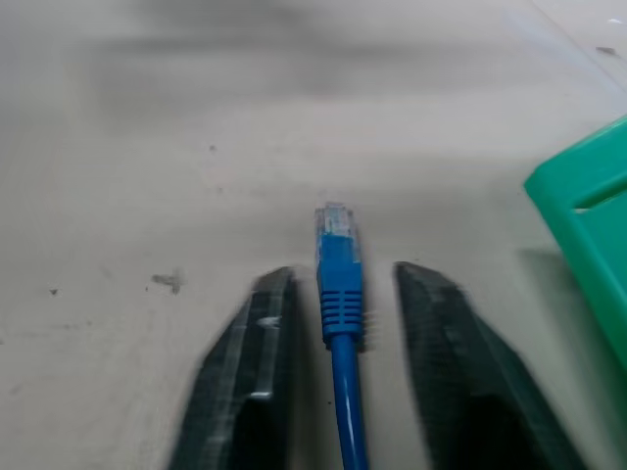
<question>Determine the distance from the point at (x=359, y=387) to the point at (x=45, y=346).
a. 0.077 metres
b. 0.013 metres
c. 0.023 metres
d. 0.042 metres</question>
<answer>a.</answer>
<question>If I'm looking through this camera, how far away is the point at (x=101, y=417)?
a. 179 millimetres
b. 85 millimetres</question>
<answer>b.</answer>
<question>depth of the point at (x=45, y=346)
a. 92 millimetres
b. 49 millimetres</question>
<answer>a.</answer>
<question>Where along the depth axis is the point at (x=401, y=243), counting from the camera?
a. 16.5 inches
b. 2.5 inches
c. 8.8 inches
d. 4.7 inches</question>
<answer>d.</answer>
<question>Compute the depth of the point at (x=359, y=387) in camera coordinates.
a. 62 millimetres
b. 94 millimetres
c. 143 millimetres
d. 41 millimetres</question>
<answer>b.</answer>
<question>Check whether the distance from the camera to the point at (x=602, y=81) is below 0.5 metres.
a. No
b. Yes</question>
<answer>b.</answer>
